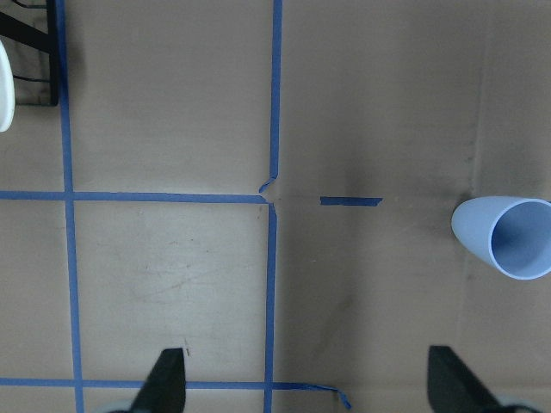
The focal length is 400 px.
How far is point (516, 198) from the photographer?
386mm

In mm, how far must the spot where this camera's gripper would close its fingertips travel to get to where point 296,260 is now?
323

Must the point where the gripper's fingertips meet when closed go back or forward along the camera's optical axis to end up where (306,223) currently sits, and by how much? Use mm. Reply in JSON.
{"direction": "forward", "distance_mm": 317}

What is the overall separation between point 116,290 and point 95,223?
85 mm

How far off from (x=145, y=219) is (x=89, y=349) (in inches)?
7.18

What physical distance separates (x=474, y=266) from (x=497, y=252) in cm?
4.0

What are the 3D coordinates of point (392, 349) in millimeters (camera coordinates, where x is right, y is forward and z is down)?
(143, 503, 182)

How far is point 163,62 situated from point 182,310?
0.293 meters

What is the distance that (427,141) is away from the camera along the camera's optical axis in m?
0.465

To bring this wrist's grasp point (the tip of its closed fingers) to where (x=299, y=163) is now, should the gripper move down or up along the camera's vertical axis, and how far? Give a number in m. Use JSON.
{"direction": "up", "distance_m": 0.109}

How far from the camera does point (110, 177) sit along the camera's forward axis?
18.29 inches

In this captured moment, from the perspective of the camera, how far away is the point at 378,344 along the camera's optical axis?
0.502 m

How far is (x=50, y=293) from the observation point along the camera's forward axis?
483mm

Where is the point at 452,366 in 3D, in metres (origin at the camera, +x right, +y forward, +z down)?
(0.056, 0.128, 0.052)

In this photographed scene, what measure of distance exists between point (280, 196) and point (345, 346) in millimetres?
207

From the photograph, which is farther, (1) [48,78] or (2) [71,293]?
(2) [71,293]

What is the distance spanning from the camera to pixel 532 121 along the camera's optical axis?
464 mm

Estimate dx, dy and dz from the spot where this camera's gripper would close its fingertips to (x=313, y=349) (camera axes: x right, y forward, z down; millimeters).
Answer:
(32, 340, 123)

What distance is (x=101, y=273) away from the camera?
1.578ft

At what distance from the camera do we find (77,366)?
19.60 inches

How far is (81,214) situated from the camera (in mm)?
470

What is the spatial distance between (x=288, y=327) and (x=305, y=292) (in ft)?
0.160

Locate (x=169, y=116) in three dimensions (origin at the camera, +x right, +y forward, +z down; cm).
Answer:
(-12.6, 45.6, -10.2)

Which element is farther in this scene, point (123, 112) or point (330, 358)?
point (330, 358)

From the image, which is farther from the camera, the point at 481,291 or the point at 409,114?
the point at 481,291
